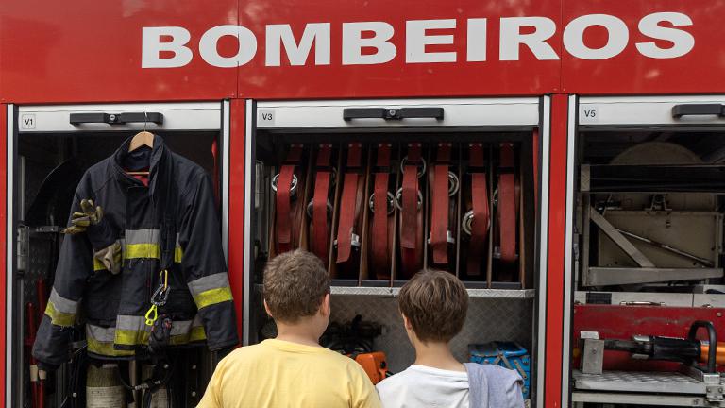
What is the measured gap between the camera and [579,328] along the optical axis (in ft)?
8.52

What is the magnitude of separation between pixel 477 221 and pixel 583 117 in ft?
2.09

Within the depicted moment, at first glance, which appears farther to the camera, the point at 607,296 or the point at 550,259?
the point at 607,296

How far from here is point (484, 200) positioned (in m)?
2.54

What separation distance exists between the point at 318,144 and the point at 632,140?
71.7 inches

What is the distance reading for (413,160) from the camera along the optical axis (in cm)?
271

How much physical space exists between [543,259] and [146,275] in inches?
66.6

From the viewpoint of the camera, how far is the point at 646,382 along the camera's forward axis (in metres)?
2.35

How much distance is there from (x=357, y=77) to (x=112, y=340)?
1.59 metres

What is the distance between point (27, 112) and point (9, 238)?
590 mm

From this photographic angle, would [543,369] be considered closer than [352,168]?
Yes

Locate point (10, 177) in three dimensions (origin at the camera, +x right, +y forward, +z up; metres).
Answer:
(-1.64, 2.54, 0.13)

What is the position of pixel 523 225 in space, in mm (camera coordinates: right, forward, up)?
(749, 2533, -99)

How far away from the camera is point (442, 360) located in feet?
5.25

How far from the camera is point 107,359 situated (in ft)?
7.97

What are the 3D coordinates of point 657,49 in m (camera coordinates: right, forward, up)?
(1.20, 2.21, 0.63)

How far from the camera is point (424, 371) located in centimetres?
156

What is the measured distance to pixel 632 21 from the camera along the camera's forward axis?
2.23 m

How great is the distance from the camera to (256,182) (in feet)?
8.21

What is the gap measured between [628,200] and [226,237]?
2198mm

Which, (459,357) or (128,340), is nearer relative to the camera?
(128,340)
